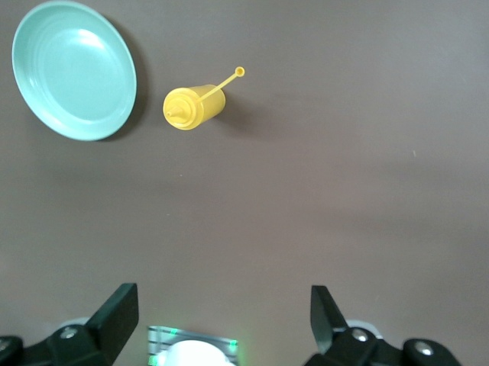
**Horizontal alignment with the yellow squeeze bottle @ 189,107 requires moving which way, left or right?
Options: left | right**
left

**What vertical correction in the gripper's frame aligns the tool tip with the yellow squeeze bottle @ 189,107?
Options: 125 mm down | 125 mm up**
125 mm up

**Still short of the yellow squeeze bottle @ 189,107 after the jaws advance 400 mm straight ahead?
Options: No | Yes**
No

